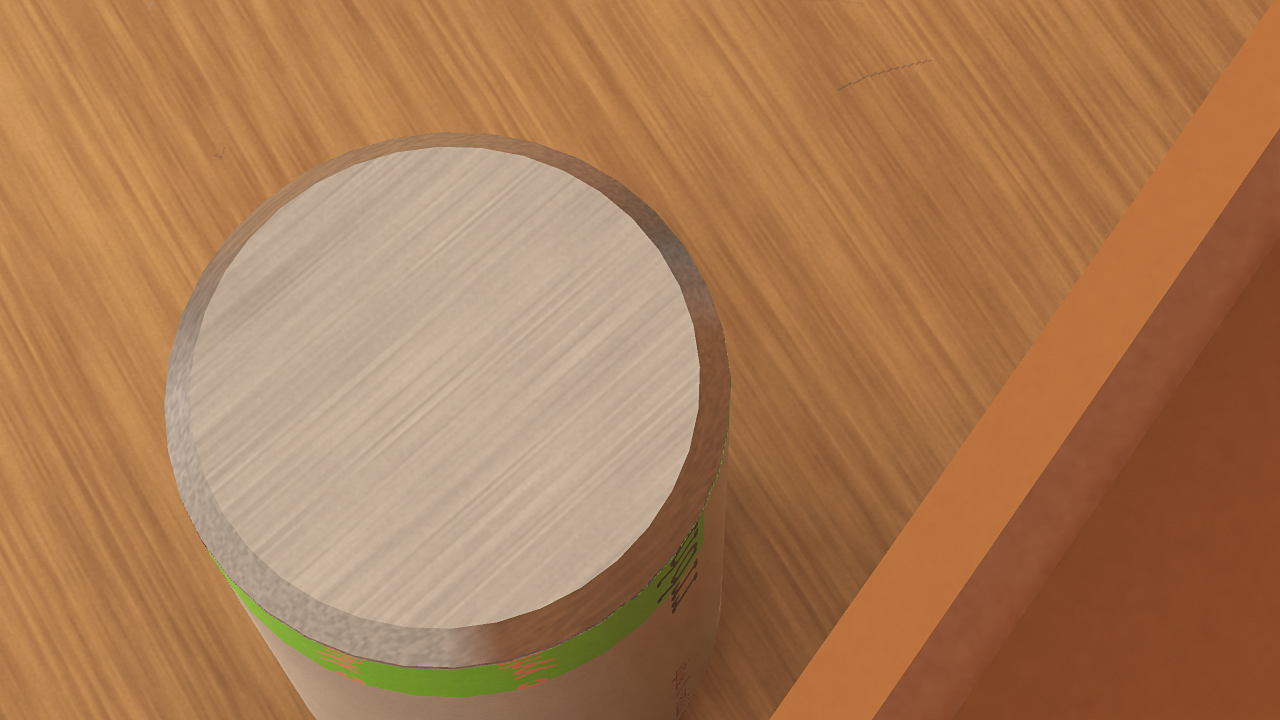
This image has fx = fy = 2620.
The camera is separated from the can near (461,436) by 33.6 cm.
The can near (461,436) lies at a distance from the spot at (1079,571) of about 14.3 cm.
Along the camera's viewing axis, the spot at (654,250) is 34.4 cm out.
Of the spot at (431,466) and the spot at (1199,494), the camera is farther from the spot at (1199,494).
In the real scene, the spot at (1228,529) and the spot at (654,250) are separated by 14.3 cm, point to point.
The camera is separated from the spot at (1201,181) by 28.1 cm.
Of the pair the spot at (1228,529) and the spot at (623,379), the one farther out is the spot at (1228,529).
